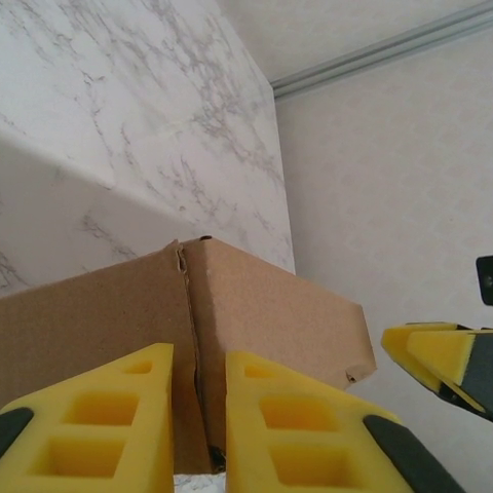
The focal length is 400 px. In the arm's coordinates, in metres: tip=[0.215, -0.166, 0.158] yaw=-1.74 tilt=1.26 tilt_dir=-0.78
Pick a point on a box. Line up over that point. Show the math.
Box: pixel (201, 297)
Where the gripper would land: (45, 374)
Offset right in the picture ≈ -0.002 m
Offset up in the picture ≈ 0.017 m
Picture right, in the arm's axes = (cos(yaw), sin(yaw)) = (cos(-1.74), sin(-1.74)) = (-0.168, -0.986)
Picture up, in the arm's axes = (-sin(yaw), cos(yaw)) = (0.986, -0.168)
Move = offset right × picture right + offset up × picture up = -0.002 × (-0.168, -0.986) + 0.017 × (0.986, -0.168) = (0.017, -0.001) m
Goal = tip + move = (0.215, -0.166) + (0.017, -0.001) = (0.232, -0.167) m
Distance to move = √(0.017² + (-0.001)²) = 0.017 m
Lined up before moving (within 0.02 m)? 0.017 < 0.02, so yes
